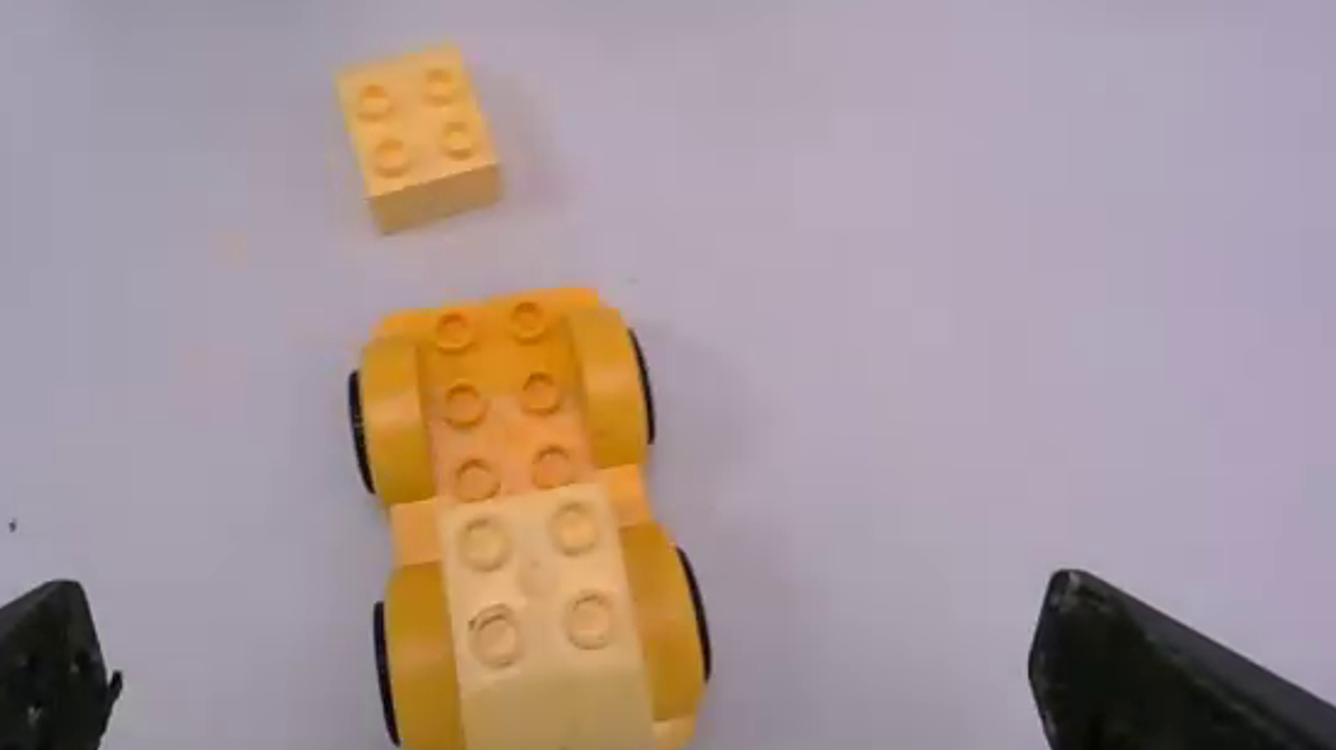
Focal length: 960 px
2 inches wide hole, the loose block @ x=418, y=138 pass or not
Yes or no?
Yes.

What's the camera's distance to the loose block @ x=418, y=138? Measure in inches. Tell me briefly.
Approximately 8.9 inches.

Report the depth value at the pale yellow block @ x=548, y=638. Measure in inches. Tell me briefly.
Somewhere near 6.3 inches.

